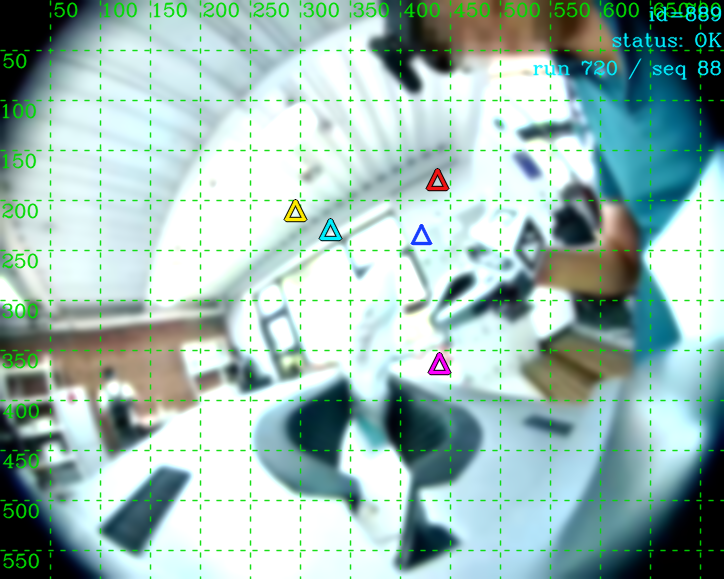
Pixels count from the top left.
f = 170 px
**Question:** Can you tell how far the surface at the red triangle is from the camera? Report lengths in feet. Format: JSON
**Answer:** {"estimate_ft": 7.9}

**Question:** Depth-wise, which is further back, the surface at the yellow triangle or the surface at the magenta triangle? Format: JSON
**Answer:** {"estimate": "surface at the yellow triangle"}

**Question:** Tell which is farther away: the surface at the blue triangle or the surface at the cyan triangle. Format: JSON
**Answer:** {"estimate": "surface at the cyan triangle"}

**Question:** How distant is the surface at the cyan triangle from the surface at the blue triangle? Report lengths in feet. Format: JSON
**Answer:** {"estimate_ft": 5.6}

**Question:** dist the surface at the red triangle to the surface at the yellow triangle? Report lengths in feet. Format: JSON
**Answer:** {"estimate_ft": 7.7}

